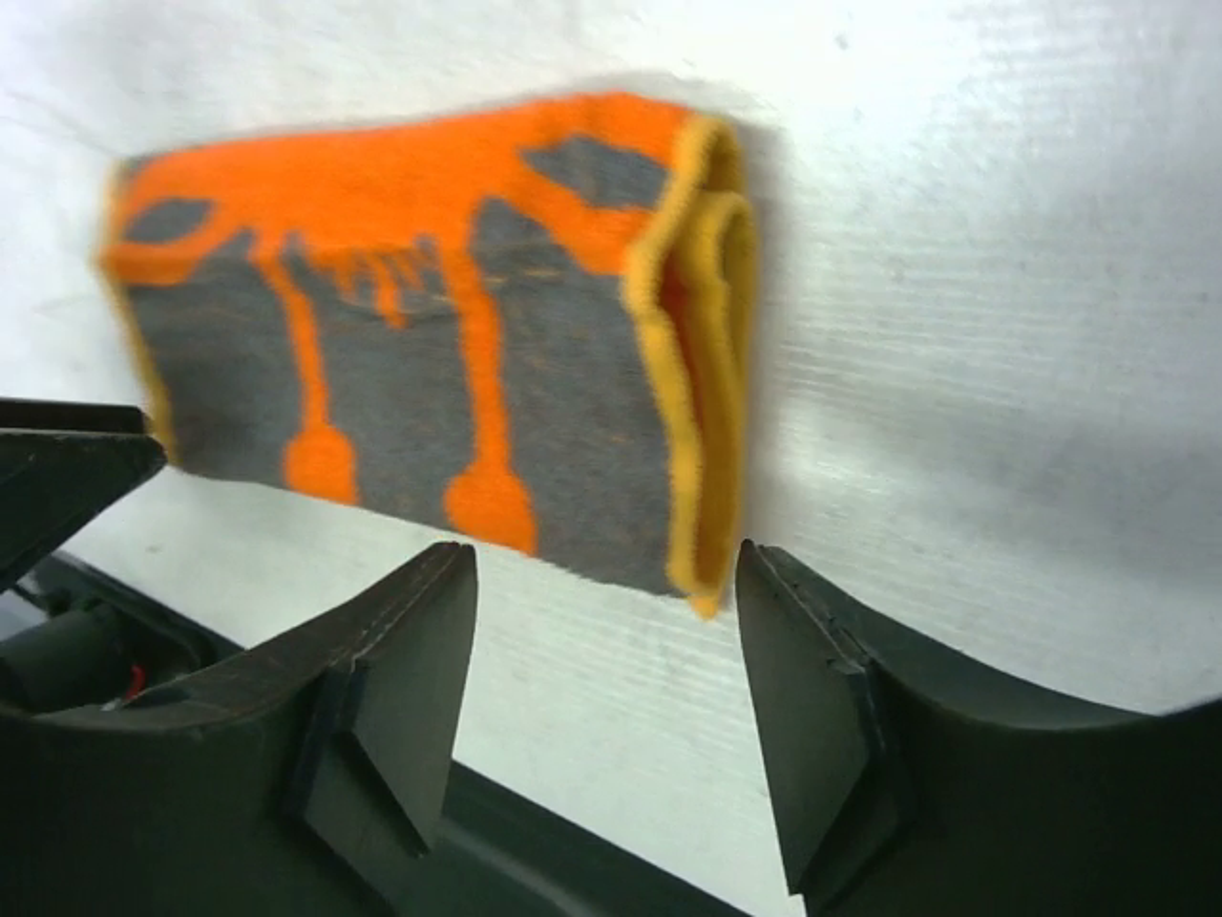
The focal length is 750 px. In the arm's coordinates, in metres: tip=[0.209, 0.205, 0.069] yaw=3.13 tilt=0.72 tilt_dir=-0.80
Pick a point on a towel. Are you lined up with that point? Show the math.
Towel: at (464, 323)
Where the gripper would land, going straight down: (689, 476)
Offset right in the image ≈ -0.078 m
Offset up in the image ≈ 0.028 m
Image right, in the arm's axes = (cos(yaw), sin(yaw)) = (cos(3.13), sin(3.13)) = (-1.000, 0.012)
Image up, in the arm's axes = (-sin(yaw), cos(yaw)) = (-0.012, -1.000)
Move = offset right × image right + offset up × image up = -0.078 × (-1.000, 0.012) + 0.028 × (-0.012, -1.000) = (0.078, -0.029) m
New position = tip + move = (0.209, 0.205) + (0.078, -0.029) = (0.287, 0.176) m
Distance to move = √(0.078² + (-0.029)²) = 0.083 m
Lined up (within 0.02 m)? 0.083 ≥ 0.02, so no
